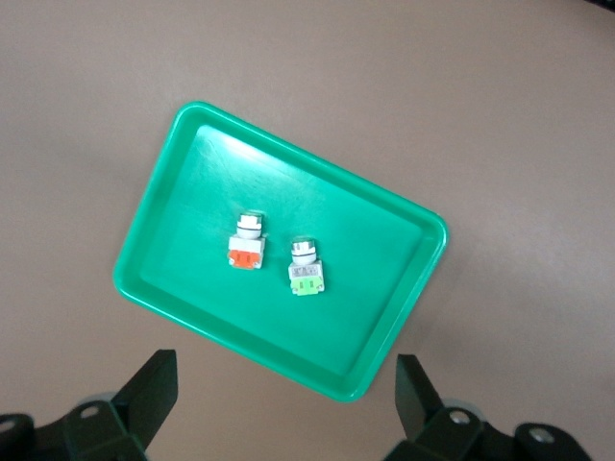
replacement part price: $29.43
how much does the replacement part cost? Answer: the replacement part costs $29.43.
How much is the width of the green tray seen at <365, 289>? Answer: 33.5 centimetres.
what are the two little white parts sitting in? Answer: a green tray
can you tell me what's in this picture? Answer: a green tray holding two small white parts, one with an orange end and one with a light green end, sits on a plain brownish surface with black gripper fingers at the bottom edge.
